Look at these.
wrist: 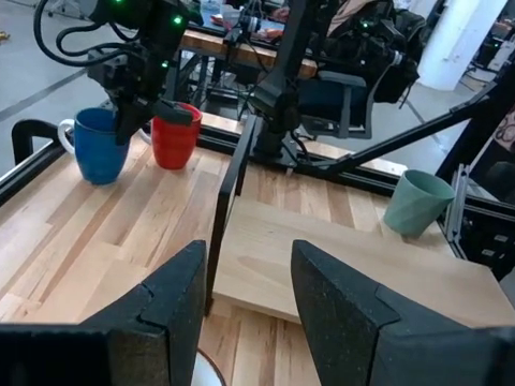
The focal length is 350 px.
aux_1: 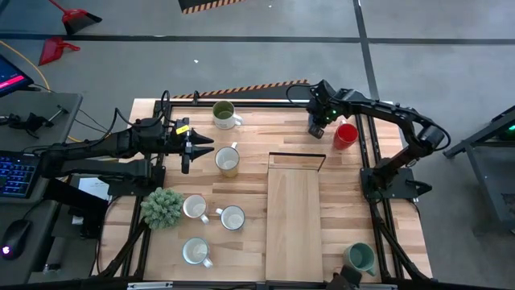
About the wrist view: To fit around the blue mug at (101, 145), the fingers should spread 83 mm.
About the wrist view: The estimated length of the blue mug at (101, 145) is 127 mm.
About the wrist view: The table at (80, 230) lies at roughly 486 mm from the camera.
